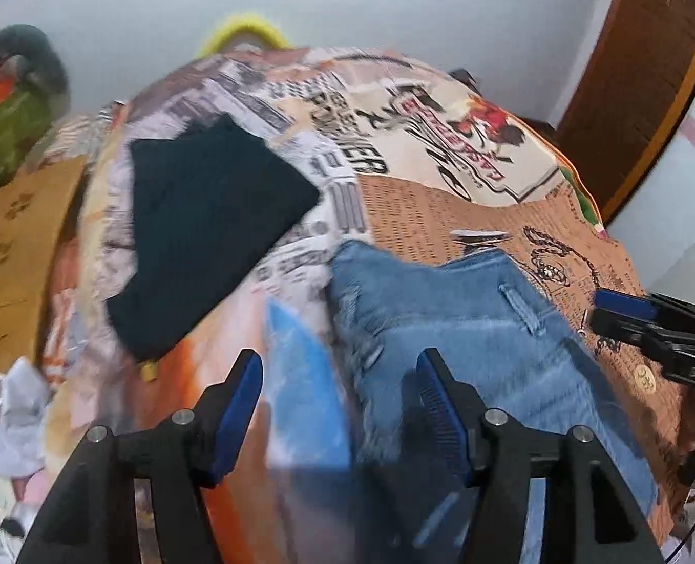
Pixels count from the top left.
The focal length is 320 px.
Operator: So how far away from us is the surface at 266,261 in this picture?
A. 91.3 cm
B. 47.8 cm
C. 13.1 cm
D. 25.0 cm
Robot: D
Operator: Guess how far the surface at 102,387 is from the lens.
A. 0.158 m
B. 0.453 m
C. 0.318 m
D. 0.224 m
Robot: D
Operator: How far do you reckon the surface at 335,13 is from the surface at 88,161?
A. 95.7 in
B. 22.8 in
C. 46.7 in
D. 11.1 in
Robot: C
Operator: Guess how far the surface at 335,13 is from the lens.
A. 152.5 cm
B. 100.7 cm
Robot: B
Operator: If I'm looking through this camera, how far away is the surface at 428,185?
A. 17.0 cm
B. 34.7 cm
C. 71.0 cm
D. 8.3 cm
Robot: B
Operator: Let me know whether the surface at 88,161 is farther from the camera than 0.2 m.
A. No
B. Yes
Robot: B
